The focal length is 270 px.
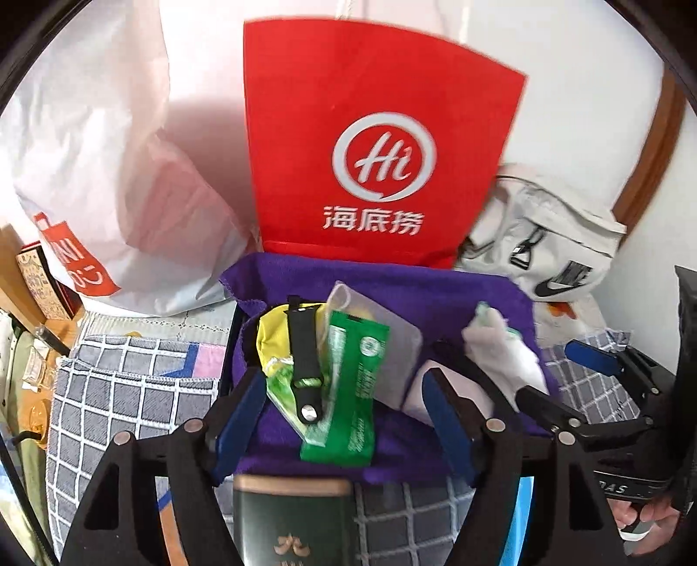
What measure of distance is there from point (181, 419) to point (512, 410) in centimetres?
31.6

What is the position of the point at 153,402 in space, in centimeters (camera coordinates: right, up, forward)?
(-18.7, -9.8, 20.1)

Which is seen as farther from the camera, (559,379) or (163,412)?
(559,379)

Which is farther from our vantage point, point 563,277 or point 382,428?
point 563,277

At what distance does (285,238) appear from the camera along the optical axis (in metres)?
0.267

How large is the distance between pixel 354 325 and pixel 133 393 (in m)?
0.237

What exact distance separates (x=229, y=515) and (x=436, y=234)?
0.332 meters

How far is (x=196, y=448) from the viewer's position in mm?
63

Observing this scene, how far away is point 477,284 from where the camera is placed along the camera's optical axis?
302mm

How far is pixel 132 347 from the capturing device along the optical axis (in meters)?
0.224

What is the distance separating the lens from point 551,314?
336 mm

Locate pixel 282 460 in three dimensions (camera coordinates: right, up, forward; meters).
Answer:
(-0.046, -0.119, 0.173)

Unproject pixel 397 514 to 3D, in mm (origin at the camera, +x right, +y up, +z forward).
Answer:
(46, -182, 174)

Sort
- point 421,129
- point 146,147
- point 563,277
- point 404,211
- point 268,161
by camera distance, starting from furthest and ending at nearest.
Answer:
point 563,277 → point 404,211 → point 268,161 → point 421,129 → point 146,147

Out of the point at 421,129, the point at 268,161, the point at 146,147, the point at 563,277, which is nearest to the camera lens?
the point at 146,147

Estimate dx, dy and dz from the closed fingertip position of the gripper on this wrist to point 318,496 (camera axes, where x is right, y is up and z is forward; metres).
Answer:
(-0.016, -0.086, 0.004)

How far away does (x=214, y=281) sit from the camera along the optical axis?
249 mm

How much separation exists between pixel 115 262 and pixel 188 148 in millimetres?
198

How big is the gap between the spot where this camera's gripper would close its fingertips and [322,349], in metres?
0.079

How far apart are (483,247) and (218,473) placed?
0.355 meters

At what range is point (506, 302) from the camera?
0.293 m

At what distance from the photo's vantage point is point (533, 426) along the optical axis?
20.4 cm

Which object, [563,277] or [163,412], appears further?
[563,277]

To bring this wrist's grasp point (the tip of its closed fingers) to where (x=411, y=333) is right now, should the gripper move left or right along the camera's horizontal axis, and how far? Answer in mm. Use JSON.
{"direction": "right", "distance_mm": 68}

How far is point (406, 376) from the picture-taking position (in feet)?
0.795

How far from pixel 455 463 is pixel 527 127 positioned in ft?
1.392

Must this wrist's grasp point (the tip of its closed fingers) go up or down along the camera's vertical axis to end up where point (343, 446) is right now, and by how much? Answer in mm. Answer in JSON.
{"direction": "down", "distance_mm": 72}
